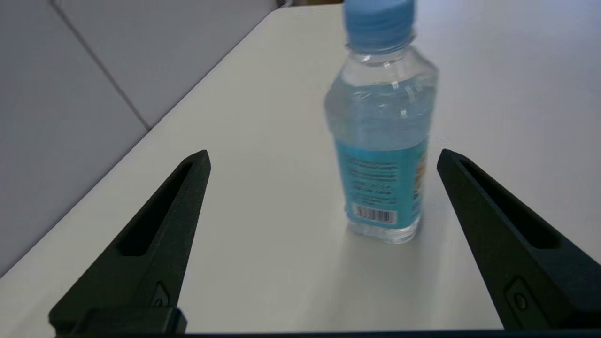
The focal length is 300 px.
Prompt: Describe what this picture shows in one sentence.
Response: A clear plastic bottle with a blue cap and a blue label stands on a pale surface between two black gripper fingers.

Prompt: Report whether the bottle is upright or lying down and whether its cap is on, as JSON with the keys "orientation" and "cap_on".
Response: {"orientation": "upright", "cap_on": true}

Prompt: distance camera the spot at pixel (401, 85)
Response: 14 centimeters.

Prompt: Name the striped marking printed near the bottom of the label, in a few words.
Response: A barcode

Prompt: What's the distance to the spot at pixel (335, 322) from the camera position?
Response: 21 centimeters.

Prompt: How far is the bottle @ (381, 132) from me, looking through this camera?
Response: 15 centimeters.

